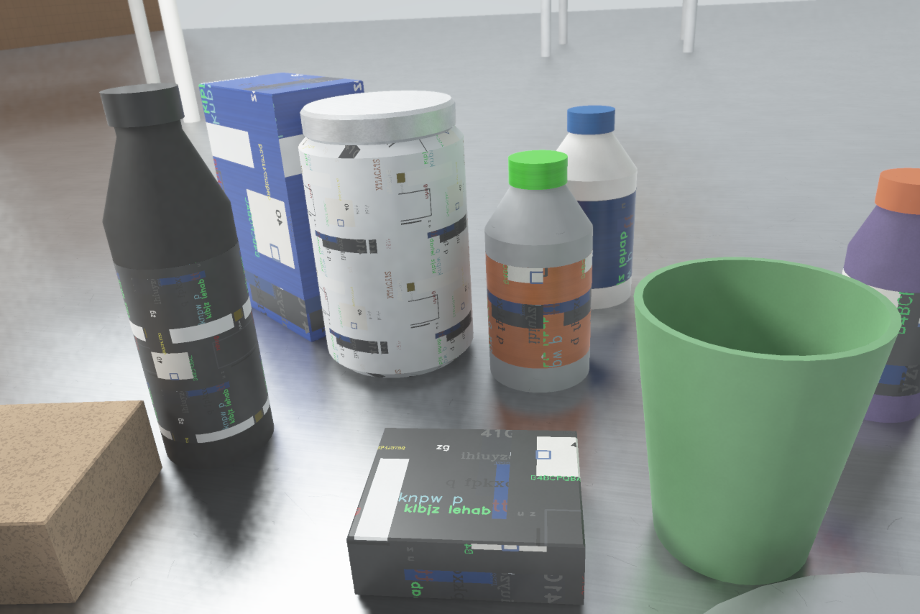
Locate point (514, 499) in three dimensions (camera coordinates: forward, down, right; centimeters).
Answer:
(26.4, 7.2, 2.0)

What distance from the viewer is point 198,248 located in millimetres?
298

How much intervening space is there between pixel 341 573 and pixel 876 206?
28.4 cm

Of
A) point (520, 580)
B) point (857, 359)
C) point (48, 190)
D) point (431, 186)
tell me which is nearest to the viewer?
point (857, 359)

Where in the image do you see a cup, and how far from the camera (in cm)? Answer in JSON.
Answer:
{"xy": [750, 413], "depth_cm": 21.7}

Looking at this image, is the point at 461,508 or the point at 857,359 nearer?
the point at 857,359

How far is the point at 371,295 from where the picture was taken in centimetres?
37.8

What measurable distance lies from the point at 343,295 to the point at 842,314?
240mm

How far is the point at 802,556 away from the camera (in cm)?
25.6

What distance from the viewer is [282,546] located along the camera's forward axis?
0.943 feet

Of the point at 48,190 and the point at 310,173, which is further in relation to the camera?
the point at 48,190

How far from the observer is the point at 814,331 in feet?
0.88

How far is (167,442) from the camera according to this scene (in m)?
0.34

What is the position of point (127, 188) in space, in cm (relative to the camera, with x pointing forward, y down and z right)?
(28.7, -4.8, -13.5)

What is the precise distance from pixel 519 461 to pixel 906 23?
268.1 centimetres

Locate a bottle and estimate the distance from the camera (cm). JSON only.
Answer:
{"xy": [182, 283], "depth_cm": 29.9}

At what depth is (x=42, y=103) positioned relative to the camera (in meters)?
1.62

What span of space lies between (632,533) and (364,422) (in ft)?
0.48

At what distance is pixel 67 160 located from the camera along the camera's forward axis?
1017mm
